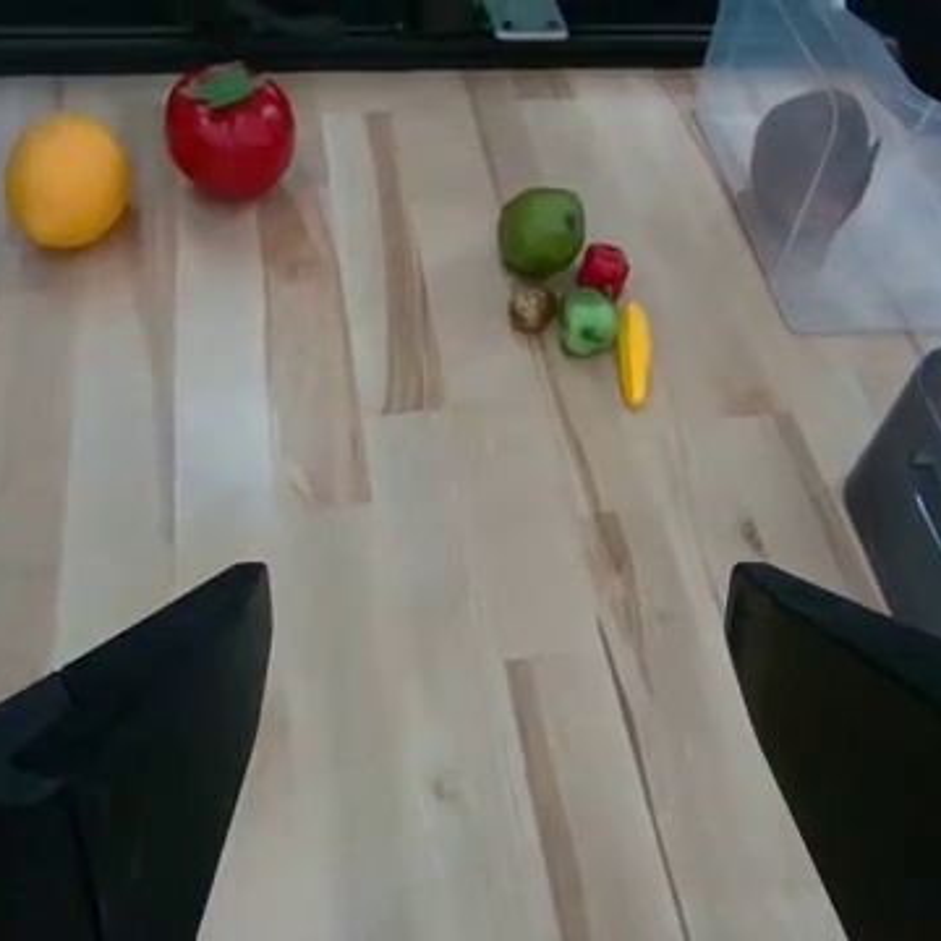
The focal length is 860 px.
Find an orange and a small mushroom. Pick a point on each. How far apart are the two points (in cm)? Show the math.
Orange: pixel (69, 165), depth ~ 41.7 cm
Small mushroom: pixel (534, 304), depth ~ 43.9 cm
Offset in the image plane ~ 24.0 cm
Depth offset = 43.9 - 41.7 = 2.2 cm
Total distance = sqrt(offset in the image plane**2 + depth offset**2) = sqrt(24.0**2 + 2.2**2) = 24.1 cm
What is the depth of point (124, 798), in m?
0.065
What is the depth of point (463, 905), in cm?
29.9
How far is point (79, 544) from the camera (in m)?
0.361
